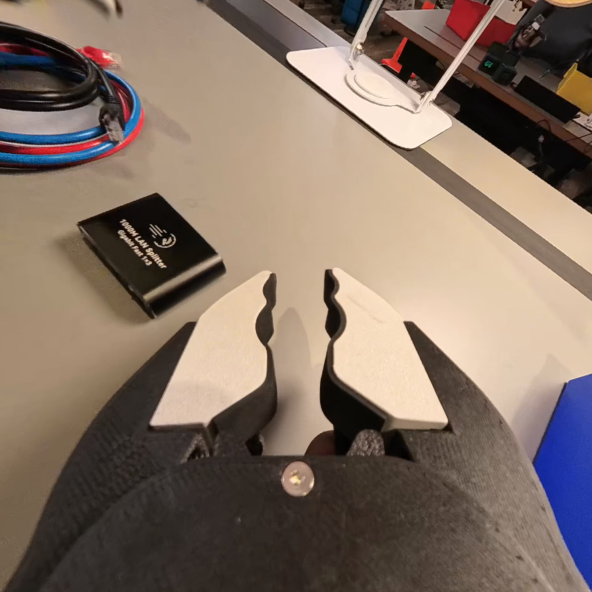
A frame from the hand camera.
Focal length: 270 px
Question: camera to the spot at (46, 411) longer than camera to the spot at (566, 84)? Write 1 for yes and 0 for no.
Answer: 0

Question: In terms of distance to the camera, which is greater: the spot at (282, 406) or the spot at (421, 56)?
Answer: The spot at (421, 56).

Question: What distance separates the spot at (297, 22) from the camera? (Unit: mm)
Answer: 446 mm.

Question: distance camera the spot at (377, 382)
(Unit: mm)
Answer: 72 mm.

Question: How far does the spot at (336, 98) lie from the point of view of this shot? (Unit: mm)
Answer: 343 mm.

